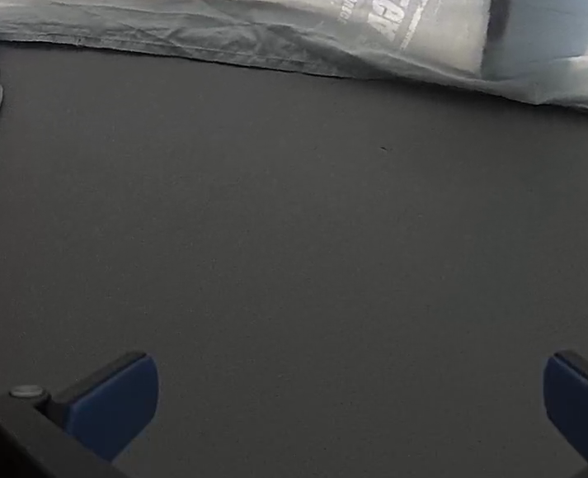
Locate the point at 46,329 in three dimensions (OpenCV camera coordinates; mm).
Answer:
(-167, 62, 389)

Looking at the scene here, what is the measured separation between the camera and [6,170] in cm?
49.6

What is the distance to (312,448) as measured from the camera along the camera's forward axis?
328 millimetres

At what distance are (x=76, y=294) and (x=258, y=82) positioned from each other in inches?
10.09

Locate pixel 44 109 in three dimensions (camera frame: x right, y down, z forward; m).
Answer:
(-0.240, -0.120, 0.546)

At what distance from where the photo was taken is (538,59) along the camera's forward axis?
472 mm

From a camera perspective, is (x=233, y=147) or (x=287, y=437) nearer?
(x=287, y=437)

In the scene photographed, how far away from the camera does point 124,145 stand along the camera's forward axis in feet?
1.657

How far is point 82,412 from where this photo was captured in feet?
0.333

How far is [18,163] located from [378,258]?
32.1cm

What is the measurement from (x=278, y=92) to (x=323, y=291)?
0.715 feet

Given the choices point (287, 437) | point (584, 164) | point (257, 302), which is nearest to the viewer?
point (287, 437)

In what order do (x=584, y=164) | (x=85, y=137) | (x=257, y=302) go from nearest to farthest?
(x=257, y=302), (x=584, y=164), (x=85, y=137)

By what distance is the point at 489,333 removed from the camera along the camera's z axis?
0.364 meters

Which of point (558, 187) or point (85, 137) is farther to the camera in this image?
point (85, 137)

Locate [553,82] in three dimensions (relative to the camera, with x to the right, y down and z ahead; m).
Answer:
(0.220, -0.133, 0.481)

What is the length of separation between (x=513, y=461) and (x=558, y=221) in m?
0.185

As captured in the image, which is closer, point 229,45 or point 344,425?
point 344,425

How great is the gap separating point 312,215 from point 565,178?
0.196m

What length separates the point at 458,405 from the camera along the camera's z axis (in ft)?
1.103

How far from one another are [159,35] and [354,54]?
0.200 m

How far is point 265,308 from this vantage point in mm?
390

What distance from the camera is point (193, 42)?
578 mm
